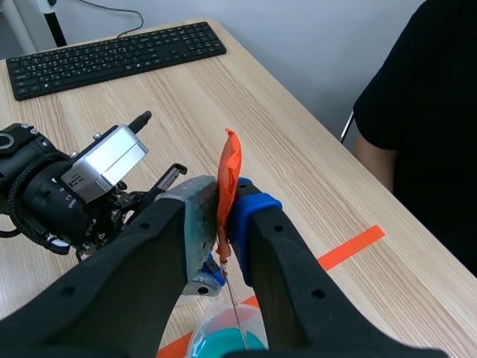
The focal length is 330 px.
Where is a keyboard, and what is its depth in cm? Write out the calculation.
Position in the image: (44, 73)
Endpoints: (10, 80), (218, 38)
Size in the image = √((218 - 10)² + (80 - 38)²) = 212 px
Actual size ≈ 41.6 cm
Depth = focal length × actual size / size in the image = 330 × 41.6 / 212 = 64.8 cm
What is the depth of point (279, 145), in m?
0.577
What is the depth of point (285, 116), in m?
0.622
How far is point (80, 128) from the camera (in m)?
0.564
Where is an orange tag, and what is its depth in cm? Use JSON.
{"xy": [230, 159], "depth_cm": 11.1}
